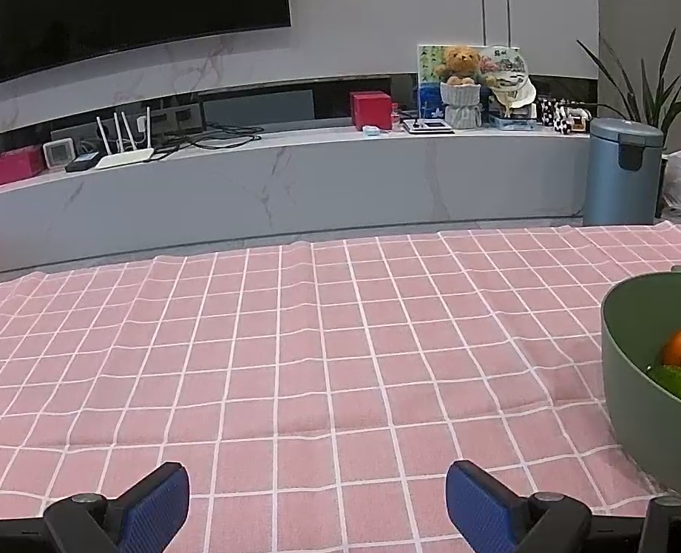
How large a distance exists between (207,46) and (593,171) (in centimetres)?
136.8

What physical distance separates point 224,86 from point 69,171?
63.5cm

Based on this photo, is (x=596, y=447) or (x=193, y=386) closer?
(x=596, y=447)

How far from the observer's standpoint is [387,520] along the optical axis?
0.288 meters

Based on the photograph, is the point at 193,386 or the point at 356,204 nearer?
the point at 193,386

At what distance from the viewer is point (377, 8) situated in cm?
181.2

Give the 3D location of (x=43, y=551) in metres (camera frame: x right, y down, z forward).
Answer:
(-0.053, 0.048, 0.079)

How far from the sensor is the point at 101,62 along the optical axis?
5.846 ft

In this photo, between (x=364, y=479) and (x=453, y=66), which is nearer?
(x=364, y=479)

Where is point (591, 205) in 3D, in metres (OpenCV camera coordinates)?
(0.816, -0.248, 1.659)

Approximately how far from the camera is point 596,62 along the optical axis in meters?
1.877

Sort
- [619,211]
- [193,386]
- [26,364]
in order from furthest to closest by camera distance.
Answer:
[619,211], [26,364], [193,386]

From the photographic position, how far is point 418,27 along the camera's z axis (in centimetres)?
185.3

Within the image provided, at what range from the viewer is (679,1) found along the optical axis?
182.3 cm

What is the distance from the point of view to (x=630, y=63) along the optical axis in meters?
1.934

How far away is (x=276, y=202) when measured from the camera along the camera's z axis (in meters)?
1.824

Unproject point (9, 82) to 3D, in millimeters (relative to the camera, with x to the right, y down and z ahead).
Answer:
(-1244, -786, 1752)

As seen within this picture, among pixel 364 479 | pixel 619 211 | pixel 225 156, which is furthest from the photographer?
pixel 225 156

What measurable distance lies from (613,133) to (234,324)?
4.705 feet

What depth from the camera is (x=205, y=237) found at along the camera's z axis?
185.0 centimetres

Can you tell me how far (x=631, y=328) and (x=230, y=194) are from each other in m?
1.571

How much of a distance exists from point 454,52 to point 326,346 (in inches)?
66.61

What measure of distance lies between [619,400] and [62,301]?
0.569m
